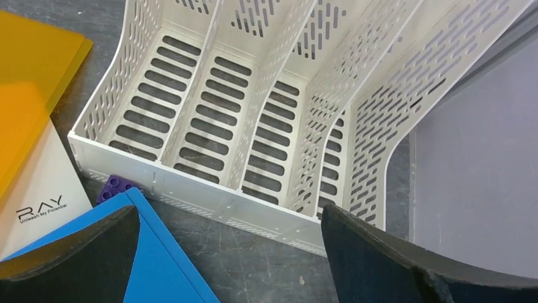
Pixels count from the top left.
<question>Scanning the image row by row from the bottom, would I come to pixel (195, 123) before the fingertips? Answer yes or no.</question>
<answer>No.</answer>
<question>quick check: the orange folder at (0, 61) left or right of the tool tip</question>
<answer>left</answer>
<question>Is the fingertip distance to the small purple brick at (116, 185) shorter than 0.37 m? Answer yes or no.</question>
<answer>Yes.</answer>
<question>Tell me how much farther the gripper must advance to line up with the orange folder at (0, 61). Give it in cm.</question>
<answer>25</answer>
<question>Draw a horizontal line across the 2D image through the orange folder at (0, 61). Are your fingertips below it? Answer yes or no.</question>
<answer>Yes.</answer>
